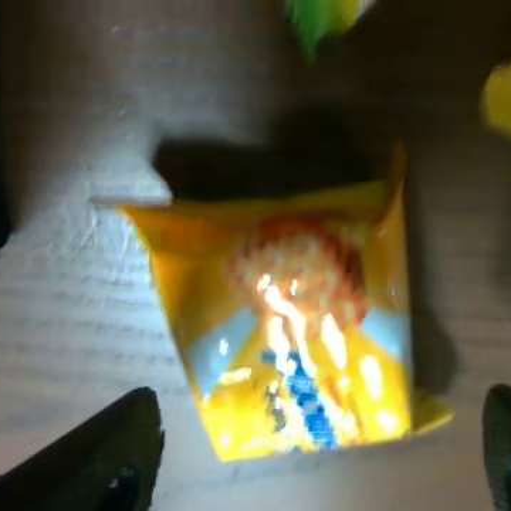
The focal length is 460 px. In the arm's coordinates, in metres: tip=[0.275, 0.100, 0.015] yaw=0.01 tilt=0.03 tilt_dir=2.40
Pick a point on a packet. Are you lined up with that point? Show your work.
Packet: pixel (291, 341)
Where the gripper would land: (314, 413)
Error right in the picture ≈ -0.005 m
Error up in the picture ≈ 0.019 m
Picture right, in the arm's axes = (cos(yaw), sin(yaw)) = (cos(0.01), sin(0.01)) = (1.000, 0.010)
Picture up, in the arm's axes = (-sin(yaw), cos(yaw)) = (-0.010, 1.000)
Move = error right · picture right + error up · picture up = -0.005 · (1.000, 0.010) + 0.019 · (-0.010, 1.000) = (-0.005, 0.019) m
Target = tip + move = (0.275, 0.100) + (-0.005, 0.019) = (0.270, 0.119) m
Length of the move = √((-0.005)² + 0.019²) = 0.01965 m
Lined up (within 0.02 m)? 0.01965 < 0.02, so yes
